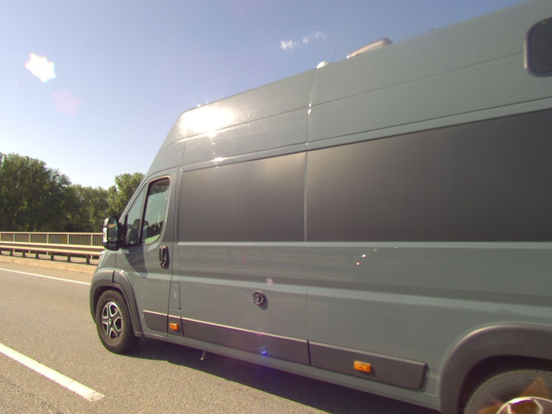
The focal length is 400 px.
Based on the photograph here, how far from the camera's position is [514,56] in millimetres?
2391

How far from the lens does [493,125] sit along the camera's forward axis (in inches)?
91.9

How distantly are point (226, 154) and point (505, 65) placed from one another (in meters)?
2.04

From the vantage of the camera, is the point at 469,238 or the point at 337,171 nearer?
the point at 469,238

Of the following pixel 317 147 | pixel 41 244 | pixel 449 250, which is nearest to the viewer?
pixel 449 250

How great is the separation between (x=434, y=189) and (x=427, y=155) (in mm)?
207

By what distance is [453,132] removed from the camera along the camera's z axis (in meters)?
2.50

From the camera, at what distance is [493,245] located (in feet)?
7.49

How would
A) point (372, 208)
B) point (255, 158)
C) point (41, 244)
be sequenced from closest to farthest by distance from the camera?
1. point (372, 208)
2. point (255, 158)
3. point (41, 244)

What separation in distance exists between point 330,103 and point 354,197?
685 mm

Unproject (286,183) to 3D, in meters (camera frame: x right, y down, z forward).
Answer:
(0.08, -0.18, 3.23)

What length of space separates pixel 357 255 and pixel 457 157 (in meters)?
0.82

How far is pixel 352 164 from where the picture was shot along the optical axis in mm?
2819

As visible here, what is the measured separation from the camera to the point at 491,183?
2323mm

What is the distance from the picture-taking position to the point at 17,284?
9.50 metres

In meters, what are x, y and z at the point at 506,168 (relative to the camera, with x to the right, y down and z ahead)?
(1.19, -0.19, 2.26)

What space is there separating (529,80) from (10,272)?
563 inches

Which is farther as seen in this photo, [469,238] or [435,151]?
[435,151]

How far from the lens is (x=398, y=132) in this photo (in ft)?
8.70

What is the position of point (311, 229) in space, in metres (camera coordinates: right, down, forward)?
(0.25, 0.16, 2.96)

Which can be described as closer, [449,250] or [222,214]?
[449,250]

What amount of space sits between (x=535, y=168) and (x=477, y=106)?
45 centimetres

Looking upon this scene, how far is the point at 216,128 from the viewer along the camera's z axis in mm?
3658
